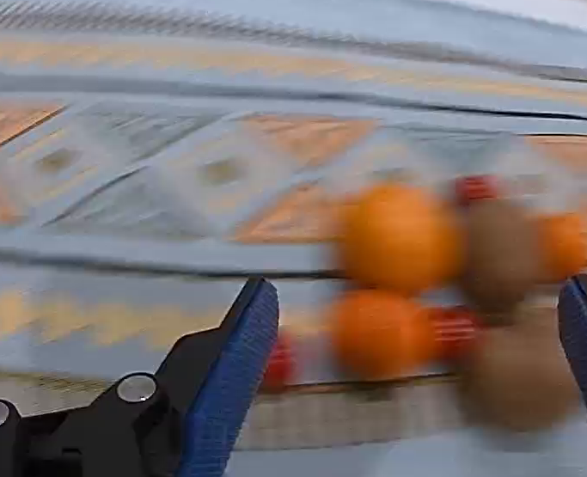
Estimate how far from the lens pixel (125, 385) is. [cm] 8.7 centimeters.
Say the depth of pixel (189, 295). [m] 0.255 meters.
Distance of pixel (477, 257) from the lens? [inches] 9.8 inches.
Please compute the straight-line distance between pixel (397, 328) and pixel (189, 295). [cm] 10.1 centimeters.
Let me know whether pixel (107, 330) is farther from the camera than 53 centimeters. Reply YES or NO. NO.
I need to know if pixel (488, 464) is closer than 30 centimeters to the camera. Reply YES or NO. YES.
